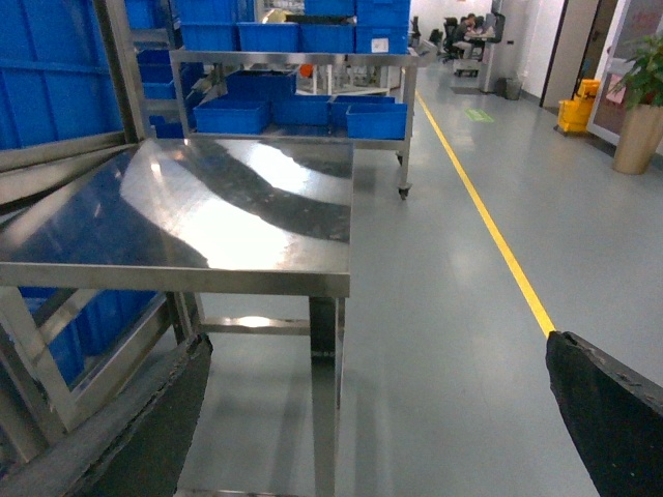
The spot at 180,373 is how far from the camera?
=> 8.2 cm
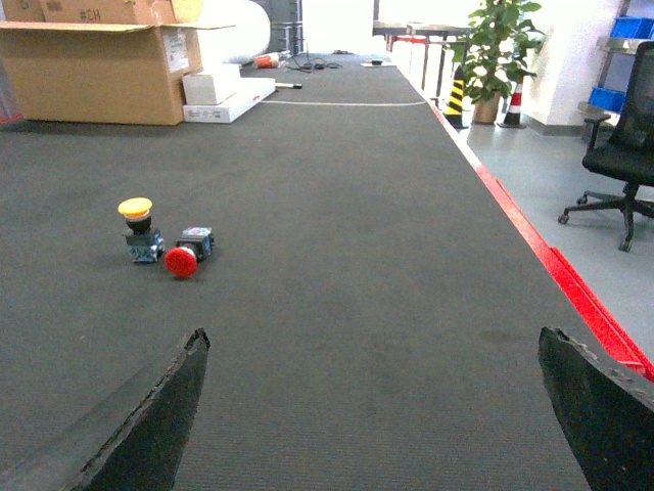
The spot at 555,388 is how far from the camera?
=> 9.7 cm
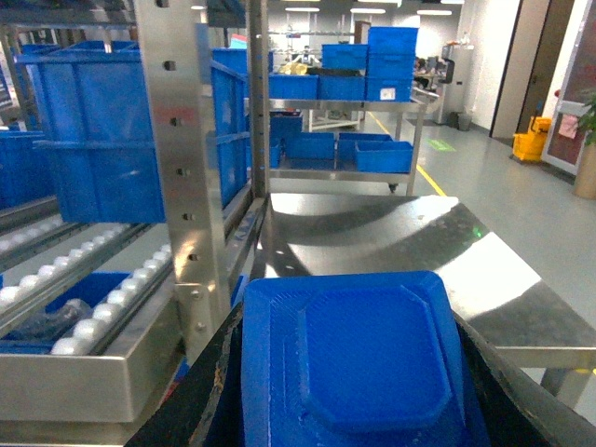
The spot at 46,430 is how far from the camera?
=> 35.2 cm
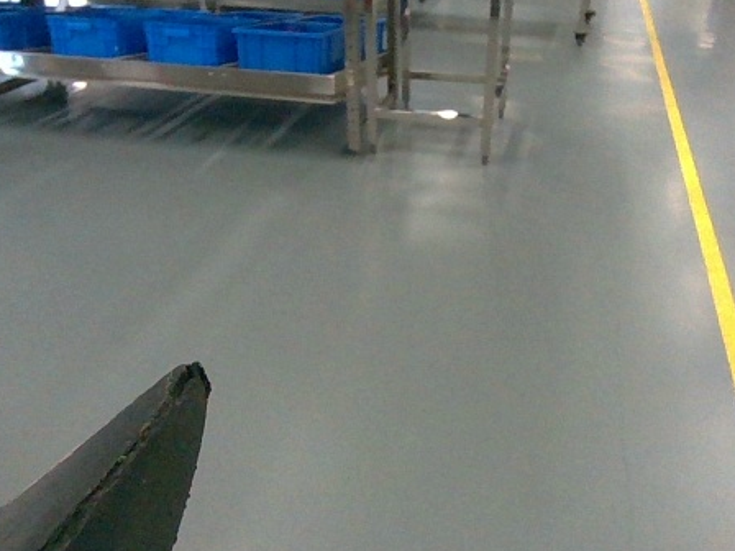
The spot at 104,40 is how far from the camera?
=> 266.5 cm
